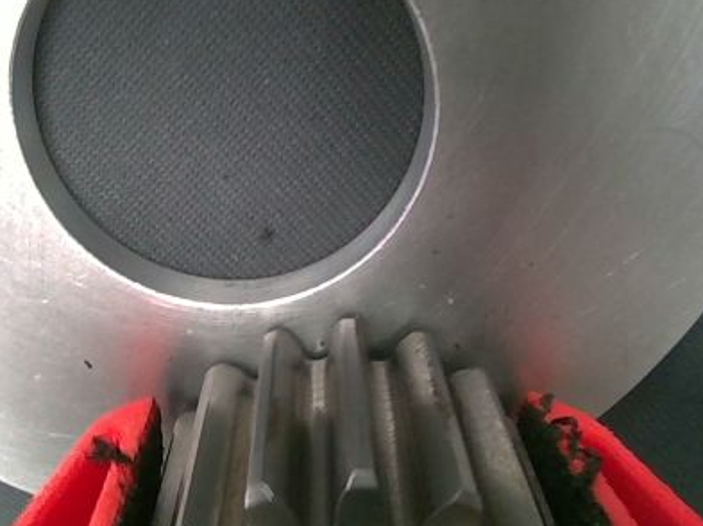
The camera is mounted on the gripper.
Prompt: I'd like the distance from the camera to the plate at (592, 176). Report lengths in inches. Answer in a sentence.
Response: From where the picture was taken, the plate at (592, 176) is about 3.5 inches away.

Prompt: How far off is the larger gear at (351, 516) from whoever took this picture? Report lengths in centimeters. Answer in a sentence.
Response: Looking through the camera, the larger gear at (351, 516) is about 7.0 centimeters away.

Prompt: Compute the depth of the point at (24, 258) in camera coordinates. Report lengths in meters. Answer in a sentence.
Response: The camera is separated from the point at (24, 258) by 0.088 meters.

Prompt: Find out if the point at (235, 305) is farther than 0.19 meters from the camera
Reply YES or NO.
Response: NO

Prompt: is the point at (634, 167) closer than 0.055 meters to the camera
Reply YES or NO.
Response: NO

